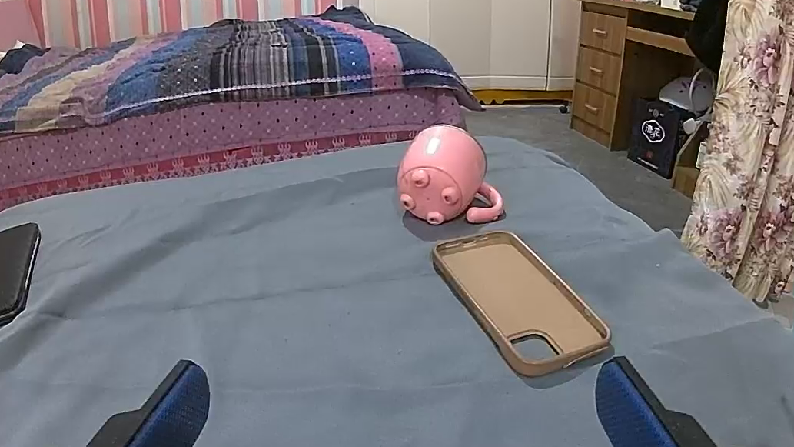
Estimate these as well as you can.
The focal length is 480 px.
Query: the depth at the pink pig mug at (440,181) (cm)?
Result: Estimated at 40.8 cm.
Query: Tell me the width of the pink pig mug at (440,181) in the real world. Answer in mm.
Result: It measures about 82 mm.
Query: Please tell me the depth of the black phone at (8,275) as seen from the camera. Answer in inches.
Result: I'd say 12.6 in.
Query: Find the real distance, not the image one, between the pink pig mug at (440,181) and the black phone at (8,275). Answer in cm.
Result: Estimated: 40.6 cm.
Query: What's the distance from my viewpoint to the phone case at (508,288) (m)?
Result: Approximately 0.342 m.
